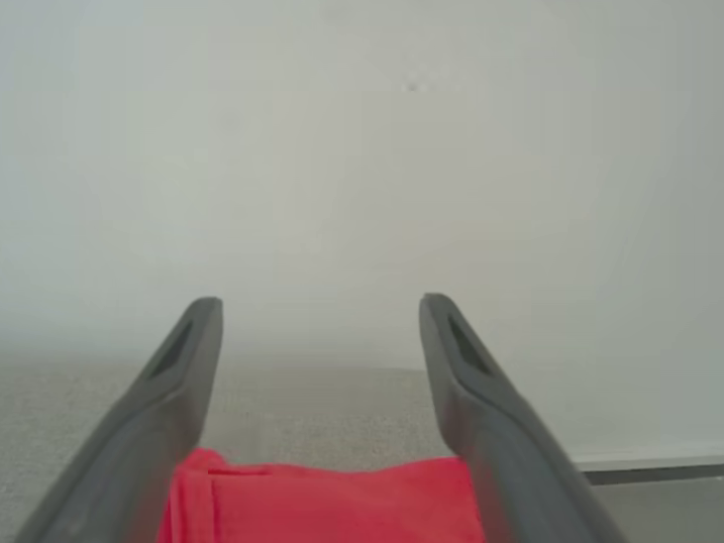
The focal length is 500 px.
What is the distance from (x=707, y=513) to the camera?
2.503 feet

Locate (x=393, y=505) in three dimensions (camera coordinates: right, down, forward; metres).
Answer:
(0.016, 0.121, 0.248)

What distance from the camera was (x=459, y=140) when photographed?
0.45 m

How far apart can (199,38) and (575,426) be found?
629mm

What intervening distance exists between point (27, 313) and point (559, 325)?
0.56 meters

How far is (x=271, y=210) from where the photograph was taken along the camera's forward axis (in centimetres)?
44.7

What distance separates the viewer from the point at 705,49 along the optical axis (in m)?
0.46

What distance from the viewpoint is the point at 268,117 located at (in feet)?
1.35

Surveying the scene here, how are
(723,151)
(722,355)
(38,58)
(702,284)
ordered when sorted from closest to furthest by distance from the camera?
(38,58), (723,151), (702,284), (722,355)

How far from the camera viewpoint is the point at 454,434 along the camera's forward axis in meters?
0.09

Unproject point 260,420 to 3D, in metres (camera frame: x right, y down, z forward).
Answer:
(-0.070, 0.103, 0.332)

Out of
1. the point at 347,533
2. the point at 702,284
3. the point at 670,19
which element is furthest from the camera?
the point at 702,284

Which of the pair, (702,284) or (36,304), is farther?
(702,284)

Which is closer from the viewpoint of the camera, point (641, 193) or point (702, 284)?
point (641, 193)

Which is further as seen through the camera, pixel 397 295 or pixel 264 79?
pixel 397 295

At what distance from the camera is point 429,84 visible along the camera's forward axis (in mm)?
426

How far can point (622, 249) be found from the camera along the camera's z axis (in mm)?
538

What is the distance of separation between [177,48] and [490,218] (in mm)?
314

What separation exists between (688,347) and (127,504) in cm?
71.7

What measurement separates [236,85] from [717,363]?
0.68 m

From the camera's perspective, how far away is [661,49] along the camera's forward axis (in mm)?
449

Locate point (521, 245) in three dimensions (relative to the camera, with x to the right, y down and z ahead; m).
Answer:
(0.163, -0.026, 0.514)

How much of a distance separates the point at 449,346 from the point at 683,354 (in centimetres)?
66.7
